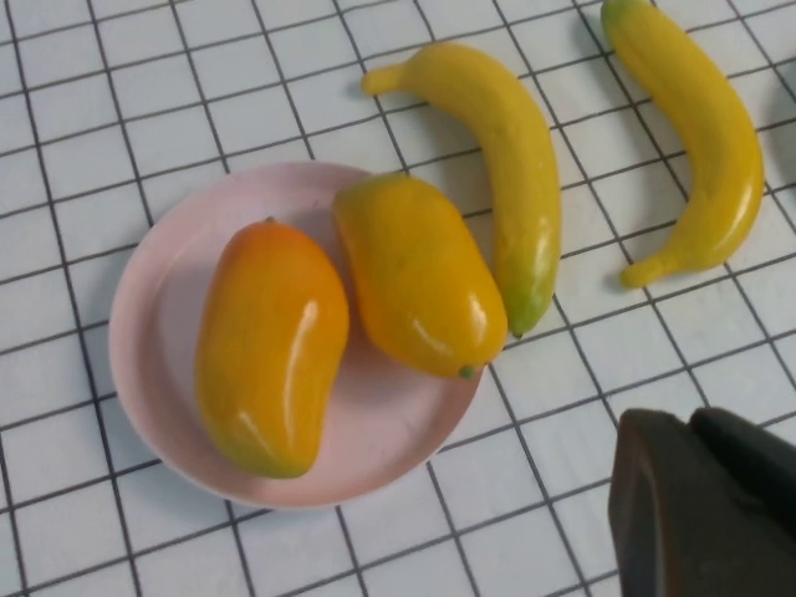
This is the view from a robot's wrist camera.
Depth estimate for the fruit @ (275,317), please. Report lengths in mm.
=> 319 mm
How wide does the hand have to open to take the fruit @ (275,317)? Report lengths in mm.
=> 61 mm
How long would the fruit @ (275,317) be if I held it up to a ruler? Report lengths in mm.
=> 107 mm
